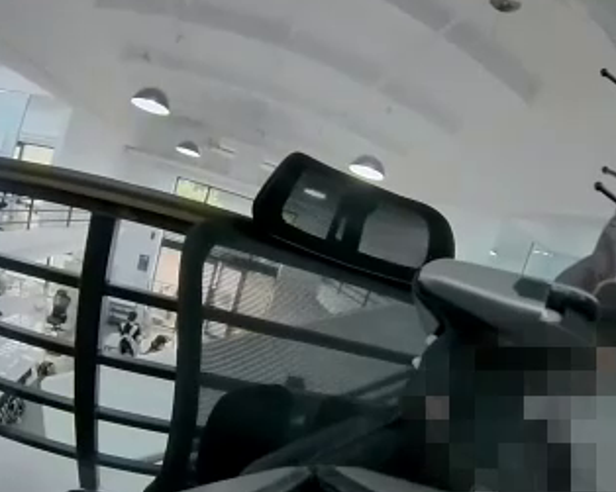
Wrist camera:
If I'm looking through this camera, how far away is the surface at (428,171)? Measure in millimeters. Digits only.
4418
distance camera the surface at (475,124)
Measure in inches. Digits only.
148.4
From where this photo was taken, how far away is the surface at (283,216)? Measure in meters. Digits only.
0.473
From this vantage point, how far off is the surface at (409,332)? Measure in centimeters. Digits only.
52.9
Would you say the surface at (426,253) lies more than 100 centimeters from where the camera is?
No.
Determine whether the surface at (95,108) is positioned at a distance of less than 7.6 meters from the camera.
Yes.
